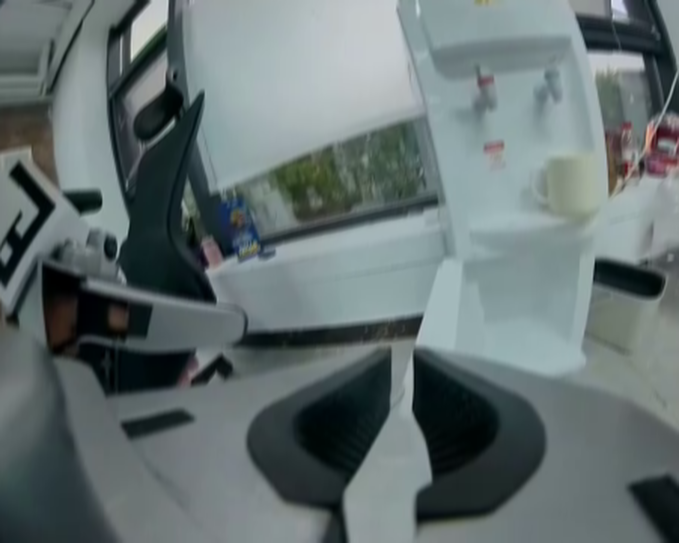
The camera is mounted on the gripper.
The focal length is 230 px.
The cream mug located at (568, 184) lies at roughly eight inches from the camera.
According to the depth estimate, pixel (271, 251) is thirty-nine inches from the camera.
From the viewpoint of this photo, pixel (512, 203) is twelve inches away.
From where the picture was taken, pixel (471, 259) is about thirteen inches away.
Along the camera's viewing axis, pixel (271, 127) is thirty-eight inches out.
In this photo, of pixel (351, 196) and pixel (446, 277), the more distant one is pixel (351, 196).
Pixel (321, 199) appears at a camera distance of forty-two inches.
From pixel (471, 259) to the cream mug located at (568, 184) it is eight inches.
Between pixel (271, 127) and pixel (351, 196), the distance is twenty inches.
